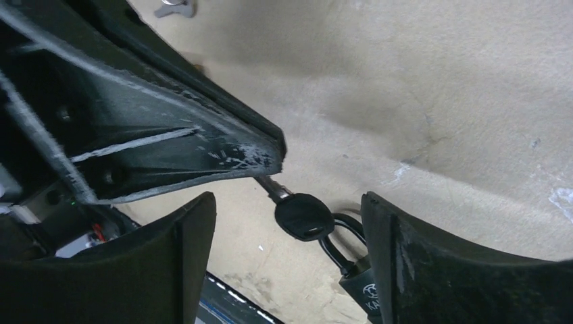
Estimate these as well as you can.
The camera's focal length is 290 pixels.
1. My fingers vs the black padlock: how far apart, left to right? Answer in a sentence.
To be in line with the black padlock, the fingertips should slide 4.4 centimetres right.
